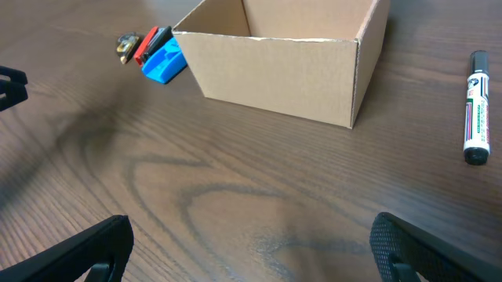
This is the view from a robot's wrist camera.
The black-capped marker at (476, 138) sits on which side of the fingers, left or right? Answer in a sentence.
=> The side of the gripper that the black-capped marker at (476, 138) is on is the right.
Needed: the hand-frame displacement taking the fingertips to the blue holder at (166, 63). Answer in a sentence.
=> The gripper-frame move from the fingertips to the blue holder at (166, 63) is 12.6 cm left, 1.7 cm up and 32.3 cm forward.
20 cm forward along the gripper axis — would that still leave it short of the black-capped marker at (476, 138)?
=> no
